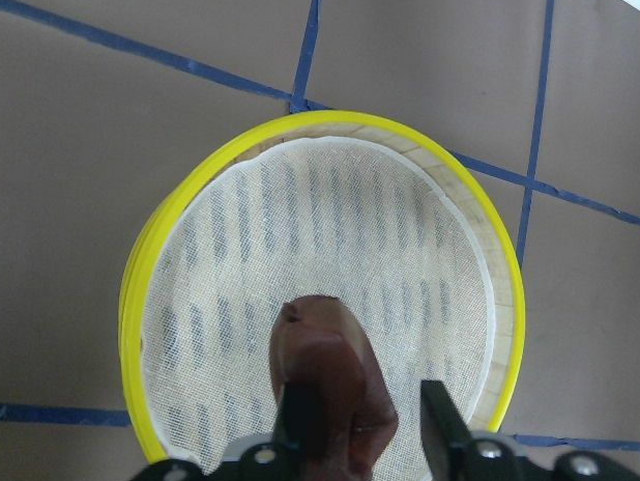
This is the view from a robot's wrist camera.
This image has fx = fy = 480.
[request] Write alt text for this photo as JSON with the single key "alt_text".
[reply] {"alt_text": "A reddish-brown item close to a robot gripper, above a yellow-rimmed round container lined with white mesh cloth, on a grey surface with blue lines."}
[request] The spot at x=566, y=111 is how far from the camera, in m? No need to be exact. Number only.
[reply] 0.48
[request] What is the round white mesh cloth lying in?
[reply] The white mesh cloth is lying in a round container with a yellow rim.
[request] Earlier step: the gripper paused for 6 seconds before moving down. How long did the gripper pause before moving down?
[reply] The gripper paused for 6 seconds before moving down.
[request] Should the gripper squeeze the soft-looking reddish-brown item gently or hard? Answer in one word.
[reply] Gently
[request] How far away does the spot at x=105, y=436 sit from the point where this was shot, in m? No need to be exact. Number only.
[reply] 0.30
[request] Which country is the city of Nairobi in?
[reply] Nairobi is in Kenya.
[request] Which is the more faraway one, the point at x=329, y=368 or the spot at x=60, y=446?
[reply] spot at x=60, y=446
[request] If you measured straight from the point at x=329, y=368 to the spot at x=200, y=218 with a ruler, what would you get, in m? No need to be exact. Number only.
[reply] 0.13
